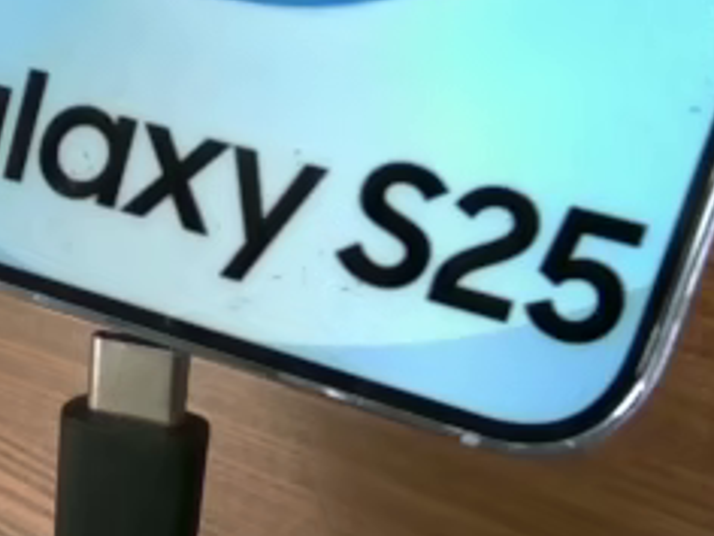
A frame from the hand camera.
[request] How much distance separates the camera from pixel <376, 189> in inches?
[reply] 3.1 inches.
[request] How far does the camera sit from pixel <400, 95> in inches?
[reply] 3.1 inches.
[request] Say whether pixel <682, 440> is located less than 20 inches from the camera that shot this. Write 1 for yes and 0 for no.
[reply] 1
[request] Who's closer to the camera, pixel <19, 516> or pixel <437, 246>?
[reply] Pixel <437, 246>.
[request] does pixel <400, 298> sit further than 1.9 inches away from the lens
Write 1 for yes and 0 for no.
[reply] 1
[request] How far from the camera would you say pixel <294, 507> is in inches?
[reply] 12.6 inches.
